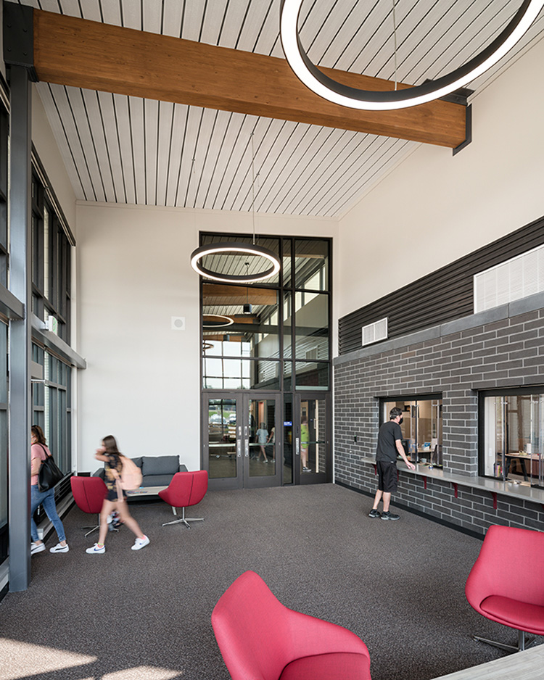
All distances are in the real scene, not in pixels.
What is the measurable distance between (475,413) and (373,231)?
414cm

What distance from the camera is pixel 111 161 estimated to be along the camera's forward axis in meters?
7.57

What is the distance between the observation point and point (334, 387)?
400 inches

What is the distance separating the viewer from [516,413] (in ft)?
17.7

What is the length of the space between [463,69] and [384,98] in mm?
560

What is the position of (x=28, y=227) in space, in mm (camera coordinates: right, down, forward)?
(-2296, -1064, 4391)

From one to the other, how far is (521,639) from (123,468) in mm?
4127

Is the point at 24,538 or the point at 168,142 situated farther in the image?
the point at 168,142

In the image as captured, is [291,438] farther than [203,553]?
Yes

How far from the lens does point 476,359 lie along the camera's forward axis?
5828 mm

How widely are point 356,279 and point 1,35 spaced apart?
6778mm

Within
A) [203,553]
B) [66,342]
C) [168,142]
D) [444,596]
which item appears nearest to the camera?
[444,596]

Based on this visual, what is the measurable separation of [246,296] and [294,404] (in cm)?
252

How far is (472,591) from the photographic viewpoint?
9.73 ft

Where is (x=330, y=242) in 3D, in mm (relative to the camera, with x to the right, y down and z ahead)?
(1307, -2184, 10414)

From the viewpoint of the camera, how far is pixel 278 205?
9516 mm

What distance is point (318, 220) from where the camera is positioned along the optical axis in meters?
10.3

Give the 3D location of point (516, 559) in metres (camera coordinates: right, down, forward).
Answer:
(1.59, 1.43, 3.03)

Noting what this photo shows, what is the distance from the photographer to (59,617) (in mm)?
3678

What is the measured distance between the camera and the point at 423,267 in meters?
7.10

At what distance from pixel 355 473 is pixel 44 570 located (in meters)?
5.82

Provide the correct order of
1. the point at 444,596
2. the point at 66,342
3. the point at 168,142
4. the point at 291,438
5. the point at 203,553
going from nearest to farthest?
the point at 444,596 < the point at 203,553 < the point at 168,142 < the point at 66,342 < the point at 291,438
